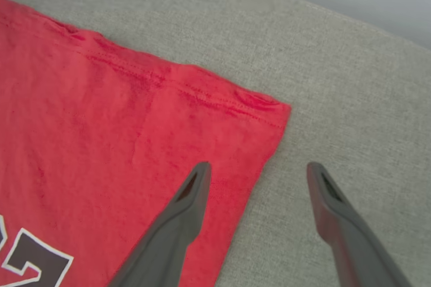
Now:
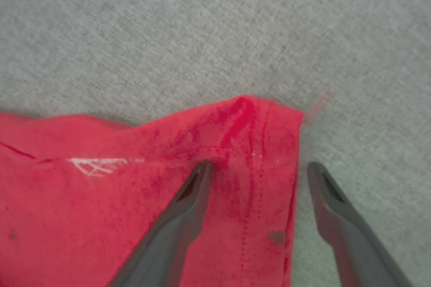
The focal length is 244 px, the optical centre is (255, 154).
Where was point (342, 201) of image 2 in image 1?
on the gripper
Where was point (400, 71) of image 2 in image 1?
[253, 237]
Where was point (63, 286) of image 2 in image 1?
out of view
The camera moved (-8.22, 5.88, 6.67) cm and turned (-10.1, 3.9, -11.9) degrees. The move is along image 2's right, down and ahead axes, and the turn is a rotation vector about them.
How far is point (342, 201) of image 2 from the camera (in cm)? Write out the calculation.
Same point in image 1: it moves with the camera, so can't triangulate
Estimated depth ≈ 8.3 cm
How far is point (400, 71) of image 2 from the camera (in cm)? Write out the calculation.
Same point in image 1: (253, 237)
Lens distortion: small
With the camera's turn undone = (253, 237) rotated by (10.1, -3.9, 11.9) degrees = (225, 188)
Disparity in x = 225 − 400 = -175 px
Pixels from centre = 225 − 255 = -30 px
Depth = (focal length × move right − pixels from centre × move ahead) / disparity = (244 × (-8.22) − (-30) × 6.67) / (-175) = (-2005.68 − (-200.1)) / (-175) = -1805.58 / (-175) = 10.3 cm
